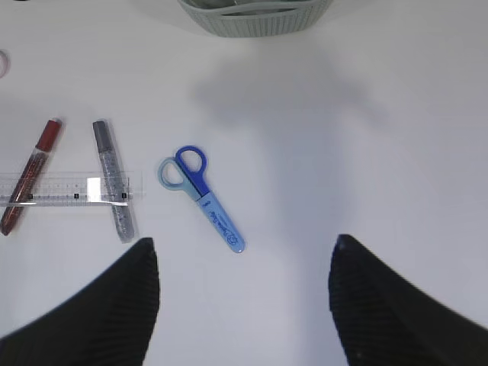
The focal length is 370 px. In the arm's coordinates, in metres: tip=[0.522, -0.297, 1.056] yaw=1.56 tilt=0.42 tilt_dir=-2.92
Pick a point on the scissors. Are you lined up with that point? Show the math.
Scissors: pixel (194, 184)
Spot straight below the gripper: (263, 187)
Error right in the image ≈ -0.072 m
Error up in the image ≈ 0.004 m
Image right, in the arm's axes = (cos(yaw), sin(yaw)) = (cos(1.56), sin(1.56)) = (0.011, 1.000)
Image up, in the arm's axes = (-sin(yaw), cos(yaw)) = (-1.000, 0.011)
Move = error right × image right + error up × image up = -0.072 × (0.011, 1.000) + 0.004 × (-1.000, 0.011) = (-0.005, -0.072) m
New position = tip + move = (0.522, -0.297) + (-0.005, -0.072) = (0.517, -0.369) m
Distance to move = √((-0.005)² + (-0.072)²) = 0.072 m
Lined up (within 0.02 m)? 0.072 ≥ 0.02, so no
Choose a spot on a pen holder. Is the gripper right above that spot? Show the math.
Pen holder: pixel (267, 18)
Spot straight below the gripper: (263, 187)
Error right in the image ≈ 0.006 m
Error up in the image ≈ 0.151 m
Image right, in the arm's axes = (cos(yaw), sin(yaw)) = (cos(1.56), sin(1.56)) = (0.011, 1.000)
Image up, in the arm's axes = (-sin(yaw), cos(yaw)) = (-1.000, 0.011)
Move = error right × image right + error up × image up = 0.006 × (0.011, 1.000) + 0.151 × (-1.000, 0.011) = (-0.151, 0.008) m
New position = tip + move = (0.522, -0.297) + (-0.151, 0.008) = (0.371, -0.289) m
Distance to move = √((-0.151)² + 0.008²) = 0.151 m
Lined up (within 0.02 m)? 0.151 ≥ 0.02, so no
